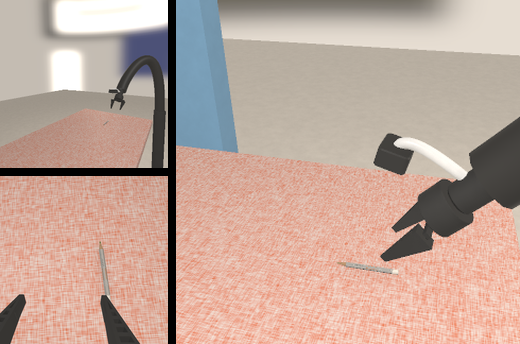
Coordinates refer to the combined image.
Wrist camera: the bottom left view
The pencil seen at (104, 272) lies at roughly 0.203 metres from the camera.
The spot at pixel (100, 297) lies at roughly 0.201 metres from the camera.
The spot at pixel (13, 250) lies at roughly 0.216 metres from the camera.
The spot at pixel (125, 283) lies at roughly 0.207 metres from the camera.
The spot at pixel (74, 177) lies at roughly 0.254 metres from the camera.
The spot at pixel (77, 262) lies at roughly 0.213 metres from the camera.
